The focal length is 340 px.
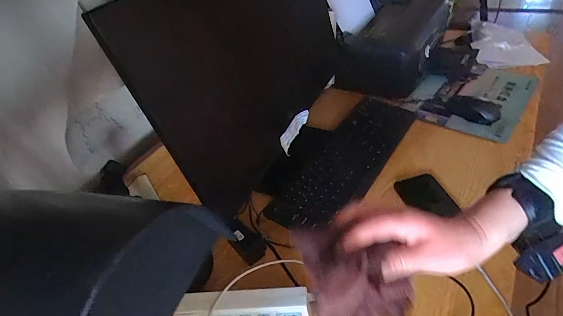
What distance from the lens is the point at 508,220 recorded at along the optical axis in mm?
308

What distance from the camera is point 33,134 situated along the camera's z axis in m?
0.469

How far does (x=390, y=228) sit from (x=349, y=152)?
41.4cm

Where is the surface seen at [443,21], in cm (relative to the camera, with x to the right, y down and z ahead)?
(46.8, -39.5, 96.9)

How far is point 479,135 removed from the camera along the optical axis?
28.32 inches

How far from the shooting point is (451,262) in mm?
291

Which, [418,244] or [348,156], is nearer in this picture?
[418,244]

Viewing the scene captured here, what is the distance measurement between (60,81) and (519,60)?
1056 mm

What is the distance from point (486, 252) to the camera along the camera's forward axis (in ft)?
0.984

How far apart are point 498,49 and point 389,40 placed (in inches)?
12.72

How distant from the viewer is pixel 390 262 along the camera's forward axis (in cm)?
28.4

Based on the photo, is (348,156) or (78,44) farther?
(348,156)

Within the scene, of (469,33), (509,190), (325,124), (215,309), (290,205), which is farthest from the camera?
(469,33)

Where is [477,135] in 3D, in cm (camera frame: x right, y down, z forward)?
(41.8, -4.7, 71.5)

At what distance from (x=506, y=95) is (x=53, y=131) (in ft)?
3.125

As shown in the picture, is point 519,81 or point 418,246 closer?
point 418,246

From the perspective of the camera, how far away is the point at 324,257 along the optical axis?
27.7 centimetres

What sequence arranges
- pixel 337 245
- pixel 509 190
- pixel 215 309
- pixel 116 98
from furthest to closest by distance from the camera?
1. pixel 116 98
2. pixel 215 309
3. pixel 509 190
4. pixel 337 245

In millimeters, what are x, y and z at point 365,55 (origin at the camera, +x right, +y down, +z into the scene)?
(223, -273, 889)

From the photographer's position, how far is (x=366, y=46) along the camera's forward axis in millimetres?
894

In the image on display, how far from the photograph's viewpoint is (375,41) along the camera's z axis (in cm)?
90.0

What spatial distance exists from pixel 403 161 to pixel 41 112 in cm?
61.8

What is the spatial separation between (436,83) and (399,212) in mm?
688
